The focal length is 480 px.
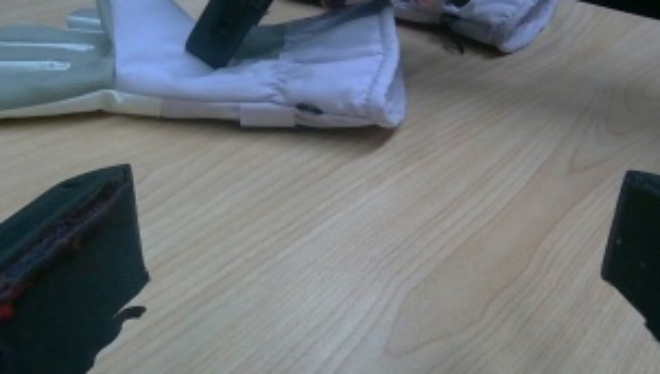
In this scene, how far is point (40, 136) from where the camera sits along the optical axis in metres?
0.234

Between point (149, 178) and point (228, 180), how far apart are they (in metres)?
0.035

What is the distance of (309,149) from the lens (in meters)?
0.227

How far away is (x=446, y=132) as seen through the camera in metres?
0.239

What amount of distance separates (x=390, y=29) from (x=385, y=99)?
0.178 ft

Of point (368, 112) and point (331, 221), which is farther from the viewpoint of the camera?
point (368, 112)

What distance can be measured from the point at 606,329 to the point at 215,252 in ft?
0.438

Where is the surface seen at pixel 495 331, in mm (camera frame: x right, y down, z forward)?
(52, 45, 150)

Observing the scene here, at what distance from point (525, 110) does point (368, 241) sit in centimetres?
13.5

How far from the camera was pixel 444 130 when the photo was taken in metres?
0.242

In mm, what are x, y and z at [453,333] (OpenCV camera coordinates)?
(39, 46, 150)

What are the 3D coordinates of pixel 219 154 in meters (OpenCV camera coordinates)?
(-0.052, -0.016, 0.223)

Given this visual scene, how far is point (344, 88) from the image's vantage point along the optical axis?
211 millimetres

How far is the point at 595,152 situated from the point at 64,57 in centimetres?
28.3

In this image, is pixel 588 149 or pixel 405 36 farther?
pixel 405 36

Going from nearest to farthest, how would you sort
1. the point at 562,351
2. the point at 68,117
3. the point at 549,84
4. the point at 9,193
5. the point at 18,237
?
the point at 18,237 < the point at 562,351 < the point at 9,193 < the point at 68,117 < the point at 549,84

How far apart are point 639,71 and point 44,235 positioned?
33.5 centimetres

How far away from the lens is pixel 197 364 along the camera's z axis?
141mm

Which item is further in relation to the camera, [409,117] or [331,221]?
[409,117]

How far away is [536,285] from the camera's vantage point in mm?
165

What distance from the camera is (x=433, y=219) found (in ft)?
0.624

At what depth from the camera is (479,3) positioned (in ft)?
0.999

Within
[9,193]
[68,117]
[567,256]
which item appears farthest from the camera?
[68,117]
